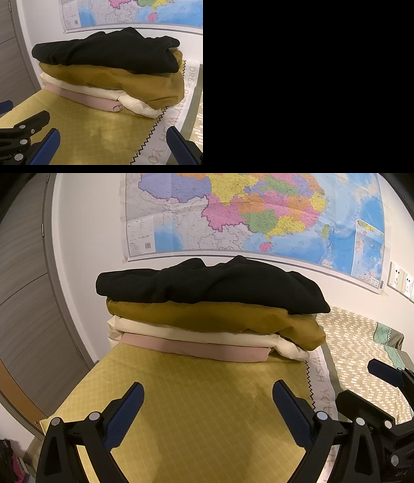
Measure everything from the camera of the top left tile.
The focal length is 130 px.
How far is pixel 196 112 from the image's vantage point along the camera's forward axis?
25.7 centimetres

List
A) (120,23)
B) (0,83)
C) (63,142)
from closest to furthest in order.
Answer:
(63,142) → (120,23) → (0,83)

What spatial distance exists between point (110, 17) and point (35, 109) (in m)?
0.453

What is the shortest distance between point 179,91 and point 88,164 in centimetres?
23.6

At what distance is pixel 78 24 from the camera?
2.173 ft

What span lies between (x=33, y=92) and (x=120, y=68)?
1377mm

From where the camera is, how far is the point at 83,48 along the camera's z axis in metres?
0.283

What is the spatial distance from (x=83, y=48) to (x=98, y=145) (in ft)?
0.667

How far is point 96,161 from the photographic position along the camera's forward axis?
20.9 centimetres

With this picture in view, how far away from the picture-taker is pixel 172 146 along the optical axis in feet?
0.294

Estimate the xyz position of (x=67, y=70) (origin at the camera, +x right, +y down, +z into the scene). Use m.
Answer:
(-0.085, -0.031, 0.326)

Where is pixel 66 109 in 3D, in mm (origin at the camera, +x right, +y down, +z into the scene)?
(-98, 74, 355)

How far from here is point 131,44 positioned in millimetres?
251

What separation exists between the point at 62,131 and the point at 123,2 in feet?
1.589

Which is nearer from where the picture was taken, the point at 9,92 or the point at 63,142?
the point at 63,142

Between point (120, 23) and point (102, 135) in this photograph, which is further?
point (120, 23)

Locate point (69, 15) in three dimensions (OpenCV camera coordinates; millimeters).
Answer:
(-185, -380, 674)

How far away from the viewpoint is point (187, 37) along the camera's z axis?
33.1 cm

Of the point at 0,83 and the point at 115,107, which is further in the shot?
the point at 0,83

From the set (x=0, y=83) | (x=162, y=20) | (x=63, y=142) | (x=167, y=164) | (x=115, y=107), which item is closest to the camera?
(x=167, y=164)

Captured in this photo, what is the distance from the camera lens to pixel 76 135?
0.896ft

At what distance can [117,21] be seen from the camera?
507 millimetres

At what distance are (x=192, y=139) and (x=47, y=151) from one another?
26.1 centimetres
